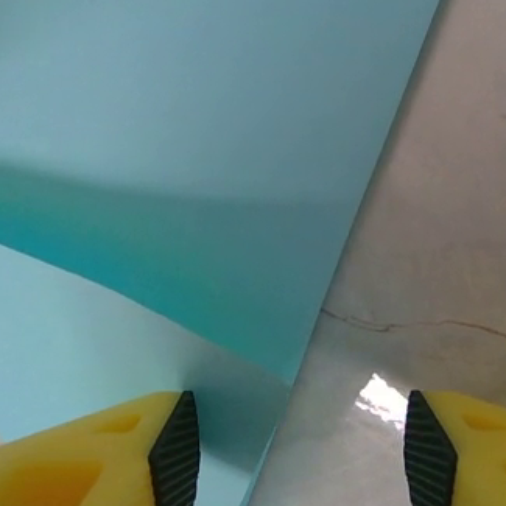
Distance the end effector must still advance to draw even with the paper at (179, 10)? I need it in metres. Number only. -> 0.045
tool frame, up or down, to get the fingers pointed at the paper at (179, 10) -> up
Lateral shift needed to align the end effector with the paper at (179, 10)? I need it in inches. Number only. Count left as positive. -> 0.9
